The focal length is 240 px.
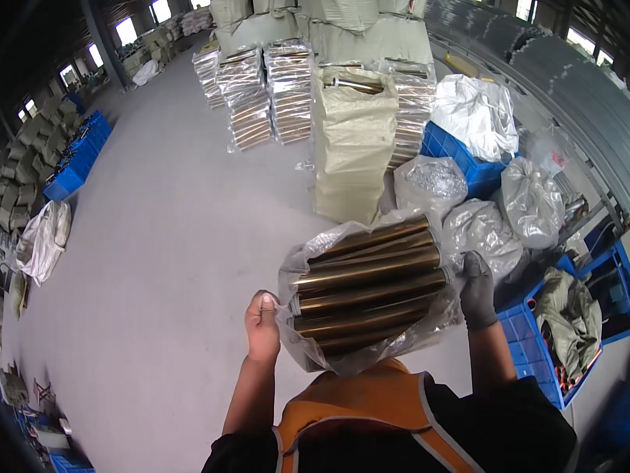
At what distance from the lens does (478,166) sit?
52.31 inches

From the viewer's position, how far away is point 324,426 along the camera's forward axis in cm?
21.9

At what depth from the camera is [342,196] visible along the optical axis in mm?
1399

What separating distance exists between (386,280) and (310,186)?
150.6cm

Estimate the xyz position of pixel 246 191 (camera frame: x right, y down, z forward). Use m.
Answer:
(-0.598, -0.387, 2.020)

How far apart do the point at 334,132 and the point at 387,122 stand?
27.8 cm

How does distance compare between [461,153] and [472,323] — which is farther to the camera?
[461,153]

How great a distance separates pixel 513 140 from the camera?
1312 millimetres

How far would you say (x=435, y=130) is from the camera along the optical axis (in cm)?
166.7

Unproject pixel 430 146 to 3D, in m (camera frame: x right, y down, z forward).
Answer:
(1.018, -0.795, 1.858)

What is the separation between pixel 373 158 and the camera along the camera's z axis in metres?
1.21

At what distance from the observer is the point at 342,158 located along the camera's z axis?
1.21 m

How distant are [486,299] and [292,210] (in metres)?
1.55

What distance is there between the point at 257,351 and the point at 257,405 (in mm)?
104

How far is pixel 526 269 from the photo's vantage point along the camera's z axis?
4.935ft

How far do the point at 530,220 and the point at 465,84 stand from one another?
1.18 m

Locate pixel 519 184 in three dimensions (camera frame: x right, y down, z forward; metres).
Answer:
(1.194, -0.297, 1.010)

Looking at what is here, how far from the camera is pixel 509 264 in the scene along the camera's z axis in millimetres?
1078

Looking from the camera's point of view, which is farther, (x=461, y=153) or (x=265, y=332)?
(x=461, y=153)

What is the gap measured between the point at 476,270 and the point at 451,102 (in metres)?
1.73
